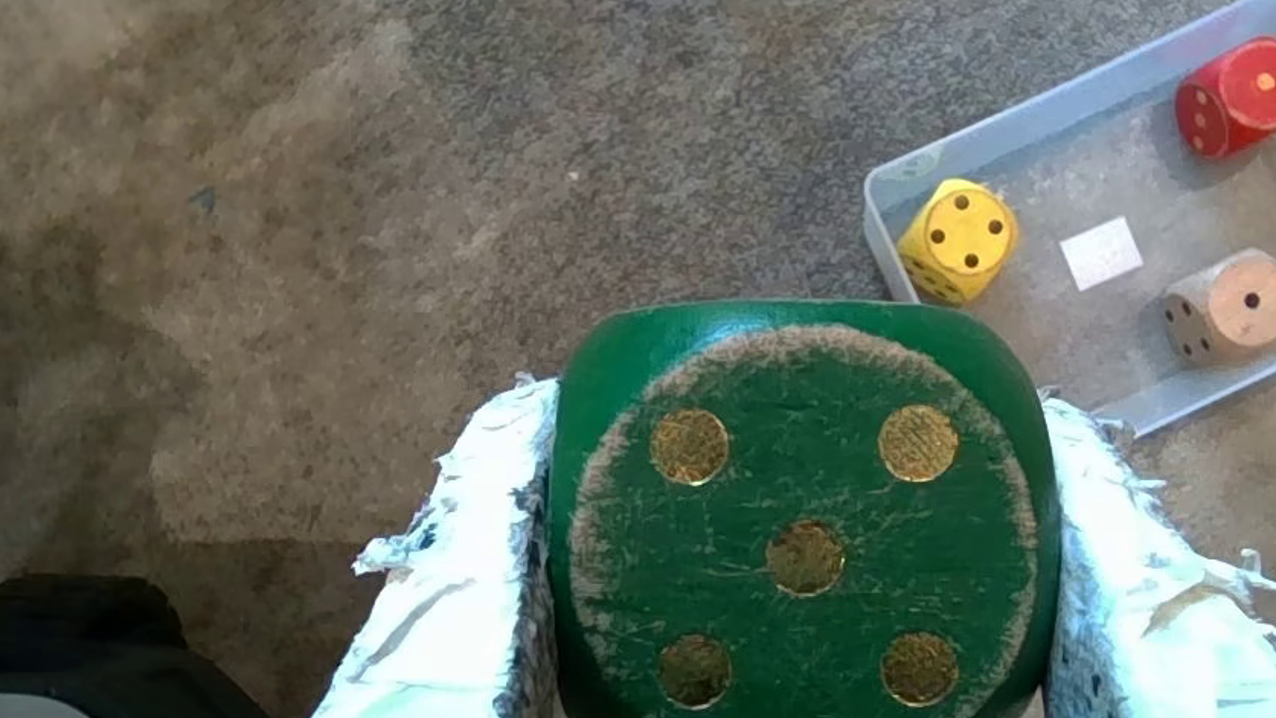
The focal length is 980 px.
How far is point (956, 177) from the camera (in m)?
0.563
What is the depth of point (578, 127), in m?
0.568
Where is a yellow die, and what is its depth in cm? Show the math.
Position in the image: (955, 244)
Endpoints: (919, 214), (996, 272)
Apparent size = √((996 − 919)² + (272 − 214)²) = 96 px
Actual size ≈ 5.1 cm
Distance from the camera = focal length × actual size / apparent size = 980 × 5.1 / 96 = 52.1 cm
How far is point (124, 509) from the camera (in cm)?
57.7
